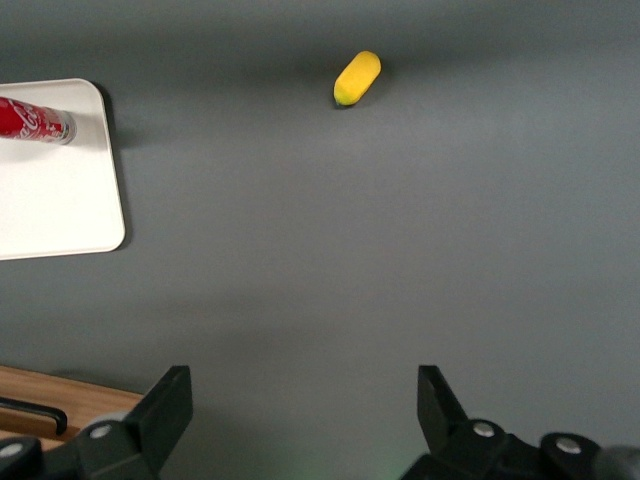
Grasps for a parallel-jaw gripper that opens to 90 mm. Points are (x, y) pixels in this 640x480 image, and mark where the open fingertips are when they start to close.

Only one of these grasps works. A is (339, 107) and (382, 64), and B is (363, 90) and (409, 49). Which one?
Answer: A

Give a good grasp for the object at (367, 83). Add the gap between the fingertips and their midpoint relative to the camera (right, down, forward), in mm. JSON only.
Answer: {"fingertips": [[340, 67], [371, 95]], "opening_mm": 62, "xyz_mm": [47, -237, 572]}

